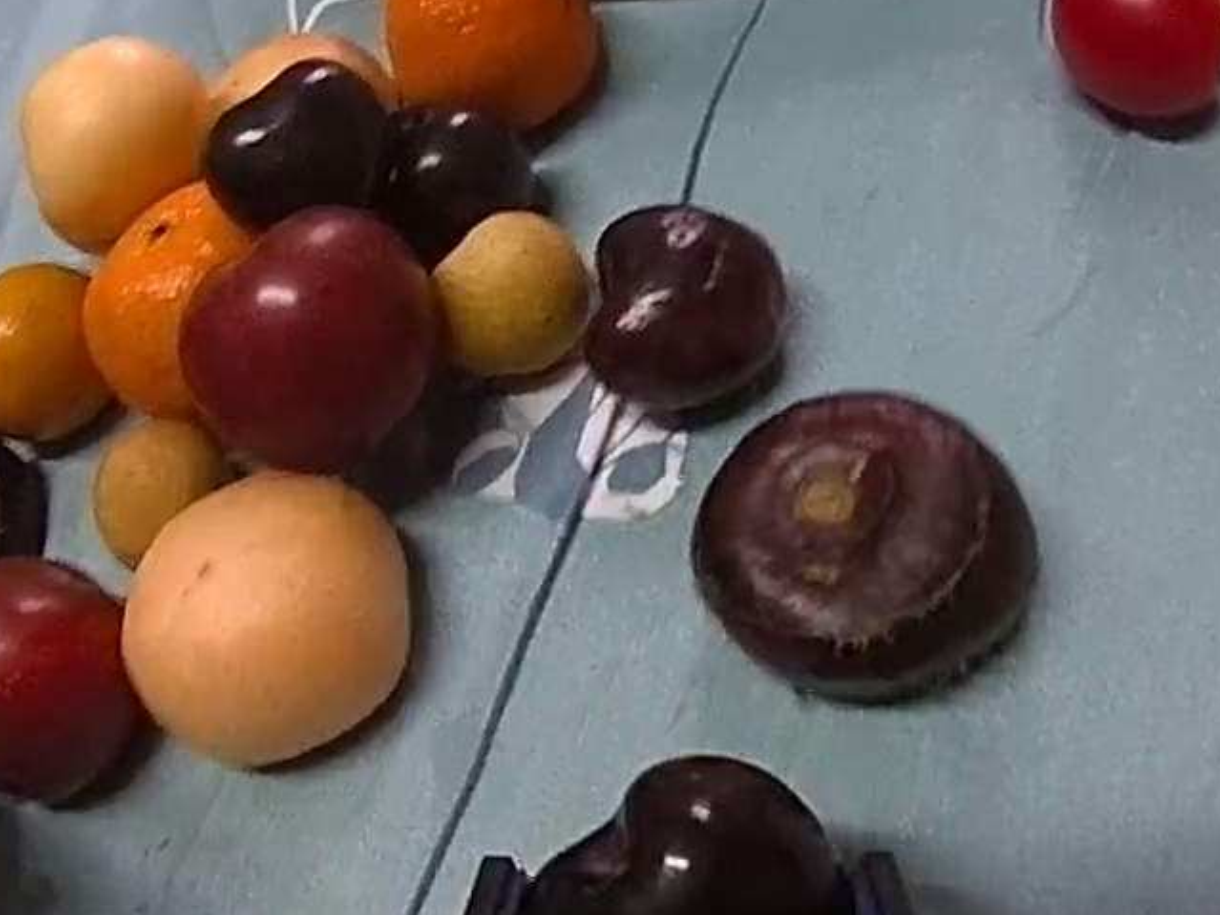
Prompt: If a cursor that belongs on the dark round fruit @ x=863, y=549 sat on the red tomato @ x=1140, y=31 instead, which way would it be off, right or left?
Response: Right

Prompt: If the dark round fruit @ x=863, y=549 had been mistakenly moved to exactly where the red tomato @ x=1140, y=31 is, which way would it need to go back in the image, left or right?
Response: Left

